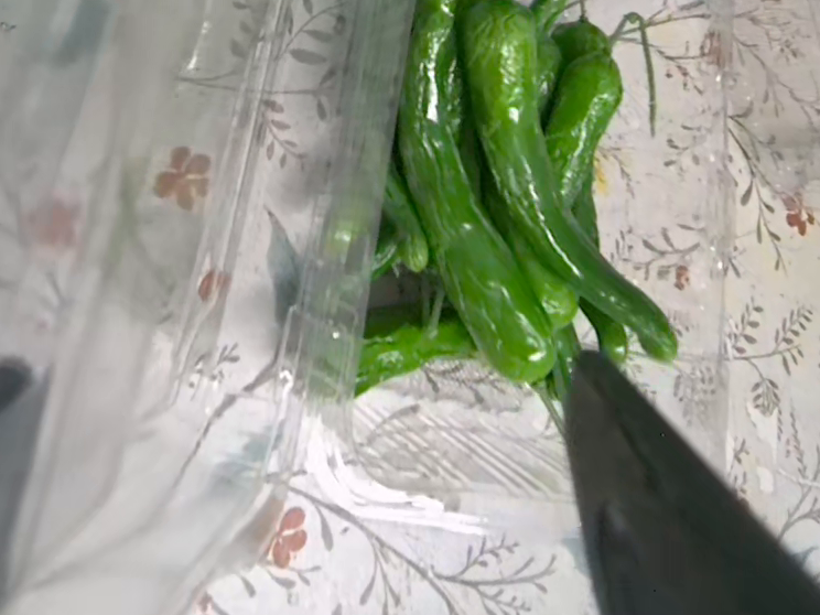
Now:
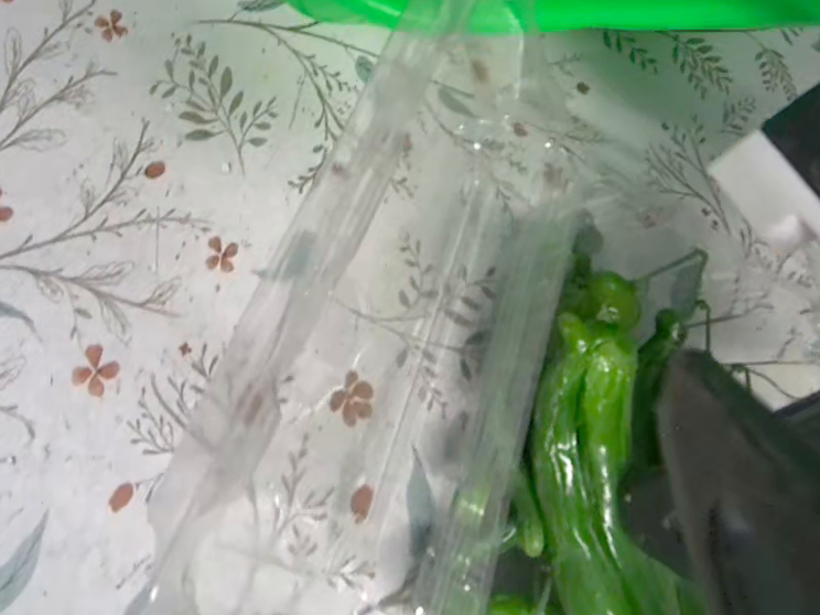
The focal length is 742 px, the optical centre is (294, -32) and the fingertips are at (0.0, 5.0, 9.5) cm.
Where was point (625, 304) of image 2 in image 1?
out of view
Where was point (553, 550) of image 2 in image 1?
[437, 244]
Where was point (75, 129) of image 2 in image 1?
out of view
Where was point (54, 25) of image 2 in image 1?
out of view
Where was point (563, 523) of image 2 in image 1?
[445, 209]
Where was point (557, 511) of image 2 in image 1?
[436, 200]
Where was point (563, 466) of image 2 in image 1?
[438, 148]
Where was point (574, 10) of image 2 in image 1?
out of view
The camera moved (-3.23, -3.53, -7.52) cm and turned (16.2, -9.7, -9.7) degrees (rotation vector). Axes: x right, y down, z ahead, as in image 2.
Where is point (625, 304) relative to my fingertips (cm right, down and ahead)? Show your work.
Match in image 1: out of view, so can't triangulate
Depth ≈ 27.5 cm
Right of the camera ≈ 12.3 cm
Down from the camera ≈ 11.7 cm
Offset = (right, down, depth) - fingertips = (12.3, 11.7, 27.5) - (0.0, 5.0, 9.5) = (12.3, 6.7, 18.0) cm
Between the fingers? no
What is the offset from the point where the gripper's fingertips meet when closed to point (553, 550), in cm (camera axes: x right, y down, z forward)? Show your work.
Match in image 1: (437, 244)
Lens distortion: small, but non-square pixels can throw off triangulation
Depth ≈ 24.9 cm
Right of the camera ≈ 8.7 cm
Down from the camera ≈ 18.3 cm
Offset = (right, down, depth) - fingertips = (8.7, 18.3, 24.9) - (0.0, 5.0, 9.5) = (8.7, 13.3, 15.4) cm
Between the fingers? no
